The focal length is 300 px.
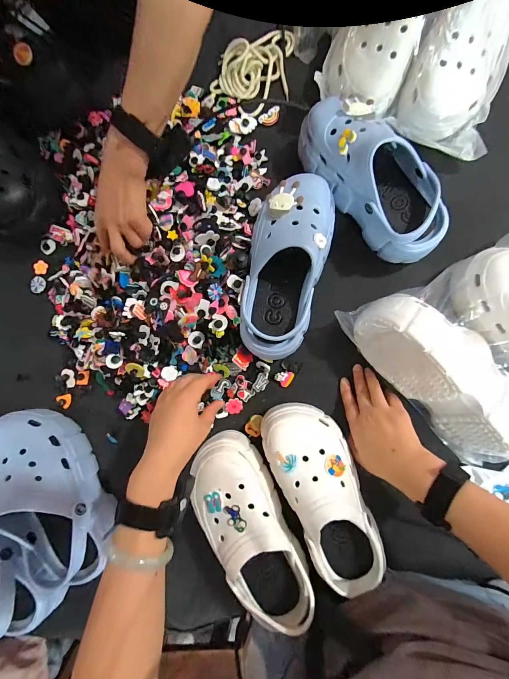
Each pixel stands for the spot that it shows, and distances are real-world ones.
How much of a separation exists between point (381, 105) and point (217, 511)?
0.618 m

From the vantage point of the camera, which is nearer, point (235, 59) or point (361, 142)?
point (361, 142)

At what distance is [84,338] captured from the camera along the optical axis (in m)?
0.466

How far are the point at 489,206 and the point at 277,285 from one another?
42.6 centimetres

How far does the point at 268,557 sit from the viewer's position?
422mm

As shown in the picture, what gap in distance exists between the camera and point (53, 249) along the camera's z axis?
0.518 metres

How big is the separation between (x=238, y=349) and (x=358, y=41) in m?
0.468

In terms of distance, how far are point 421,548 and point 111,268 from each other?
0.626 metres

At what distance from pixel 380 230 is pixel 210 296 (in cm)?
25.4

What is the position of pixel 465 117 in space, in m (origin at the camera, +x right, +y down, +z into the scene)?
(0.303, -0.318, 0.432)

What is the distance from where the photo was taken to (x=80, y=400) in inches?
19.47

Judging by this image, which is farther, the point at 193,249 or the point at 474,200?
the point at 474,200

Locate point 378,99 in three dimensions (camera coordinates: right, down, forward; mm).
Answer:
(180, -348, 438)

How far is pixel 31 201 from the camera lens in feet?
1.517

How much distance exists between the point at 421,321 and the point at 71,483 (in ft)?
1.678

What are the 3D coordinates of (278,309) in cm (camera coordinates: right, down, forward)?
(3.4, -4.3, 43.1)

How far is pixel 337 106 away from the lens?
411 millimetres

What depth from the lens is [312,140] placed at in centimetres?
43.5

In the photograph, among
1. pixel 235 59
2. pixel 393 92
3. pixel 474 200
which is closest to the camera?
pixel 393 92

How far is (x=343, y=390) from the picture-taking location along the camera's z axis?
0.463 metres

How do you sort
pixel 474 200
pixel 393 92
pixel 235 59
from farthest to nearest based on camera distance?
pixel 474 200
pixel 235 59
pixel 393 92

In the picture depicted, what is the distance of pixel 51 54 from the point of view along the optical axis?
0.474 m

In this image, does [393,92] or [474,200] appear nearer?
[393,92]
